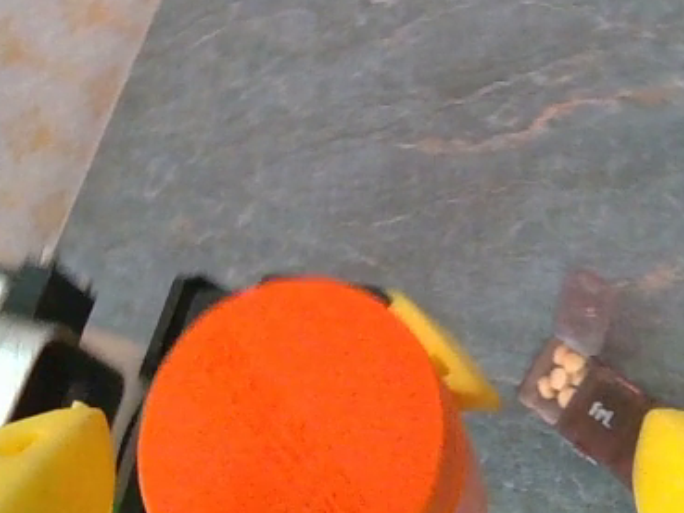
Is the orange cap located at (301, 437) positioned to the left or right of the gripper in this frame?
left
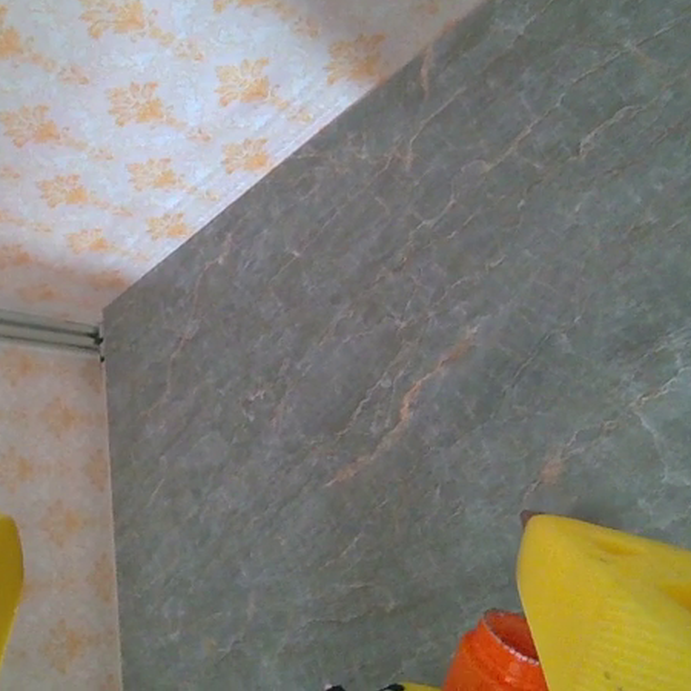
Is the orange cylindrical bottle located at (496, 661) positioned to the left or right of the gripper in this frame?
right
